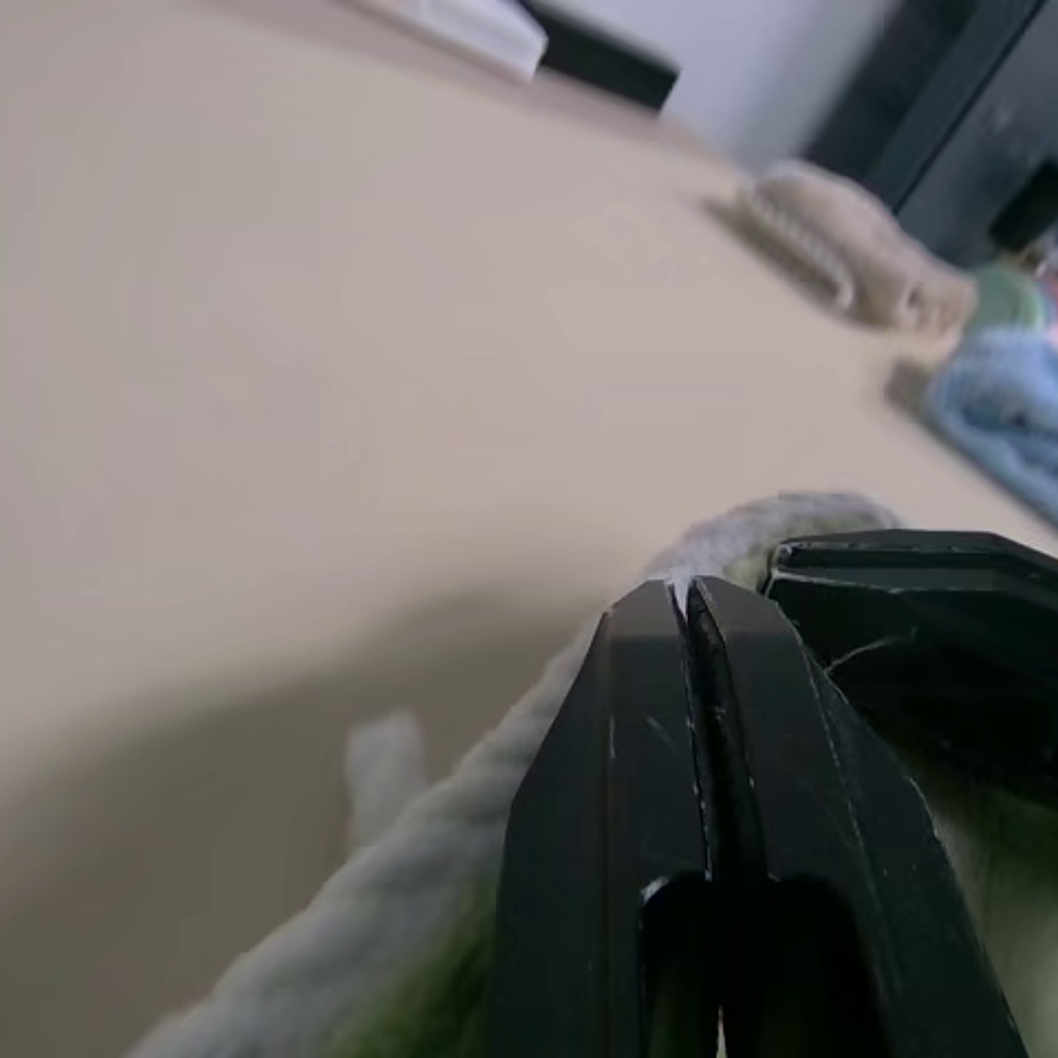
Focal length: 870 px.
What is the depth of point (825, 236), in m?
0.494
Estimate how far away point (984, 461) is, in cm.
40.4
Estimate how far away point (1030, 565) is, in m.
0.115
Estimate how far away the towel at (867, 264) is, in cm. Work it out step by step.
Real span ≈ 14.5 cm
Endpoints: (766, 177), (947, 332)
Span in pixels = √((947 − 766)² + (332 − 177)²) = 238 px
Depth = focal length × real span ÷ span in pixels = 870 × 14.5 ÷ 238 = 53.0 cm
